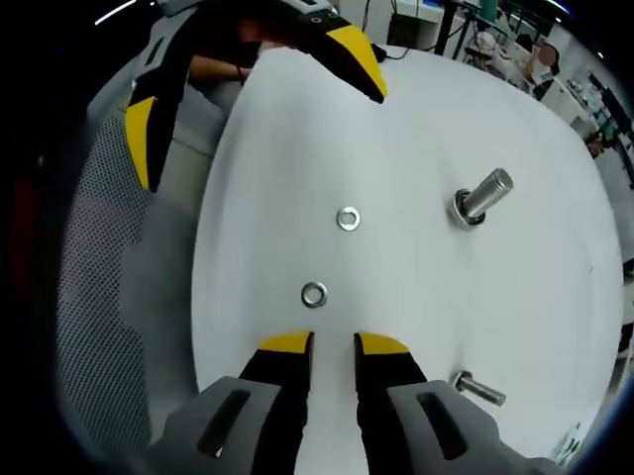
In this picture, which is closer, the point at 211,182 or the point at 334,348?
the point at 334,348

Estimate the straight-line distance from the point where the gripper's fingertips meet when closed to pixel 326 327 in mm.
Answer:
18

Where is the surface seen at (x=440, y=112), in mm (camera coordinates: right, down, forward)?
(149, -166, 202)

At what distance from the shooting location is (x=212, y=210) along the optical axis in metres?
0.177

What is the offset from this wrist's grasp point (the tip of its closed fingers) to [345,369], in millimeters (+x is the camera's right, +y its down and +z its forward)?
(11, 32, 7)

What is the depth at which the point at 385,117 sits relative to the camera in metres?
0.198

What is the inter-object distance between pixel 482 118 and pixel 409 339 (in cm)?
31.3

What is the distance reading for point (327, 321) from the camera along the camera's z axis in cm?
14.4

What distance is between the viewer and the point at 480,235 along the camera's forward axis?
15.5 centimetres

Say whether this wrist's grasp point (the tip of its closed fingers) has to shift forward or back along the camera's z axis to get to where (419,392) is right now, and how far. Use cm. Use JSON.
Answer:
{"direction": "back", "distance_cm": 7.6}

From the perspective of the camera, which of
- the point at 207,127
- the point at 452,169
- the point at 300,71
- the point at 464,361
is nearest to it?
the point at 464,361

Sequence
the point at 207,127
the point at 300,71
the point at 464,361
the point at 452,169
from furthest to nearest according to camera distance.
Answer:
the point at 300,71 > the point at 207,127 > the point at 452,169 > the point at 464,361

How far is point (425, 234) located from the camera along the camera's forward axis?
15.8cm

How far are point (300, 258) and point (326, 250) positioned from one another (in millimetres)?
20

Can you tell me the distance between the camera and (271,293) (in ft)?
0.499

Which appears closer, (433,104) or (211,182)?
(211,182)

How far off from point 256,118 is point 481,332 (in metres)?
0.321

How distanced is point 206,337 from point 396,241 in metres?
0.176

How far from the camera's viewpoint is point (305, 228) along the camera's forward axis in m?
0.165

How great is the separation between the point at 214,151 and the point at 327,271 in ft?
0.654

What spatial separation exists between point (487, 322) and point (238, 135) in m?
0.315

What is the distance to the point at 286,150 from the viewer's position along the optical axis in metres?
0.190

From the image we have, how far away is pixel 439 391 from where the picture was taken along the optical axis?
47mm

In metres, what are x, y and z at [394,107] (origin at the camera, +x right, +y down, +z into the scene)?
(0.084, -0.160, 0.204)

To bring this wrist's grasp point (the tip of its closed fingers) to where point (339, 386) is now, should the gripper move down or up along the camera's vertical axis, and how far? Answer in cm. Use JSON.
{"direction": "down", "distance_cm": 4.6}

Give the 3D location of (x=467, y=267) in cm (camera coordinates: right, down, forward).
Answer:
(12.1, 2.2, 14.8)

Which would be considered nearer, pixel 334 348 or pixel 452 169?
pixel 334 348
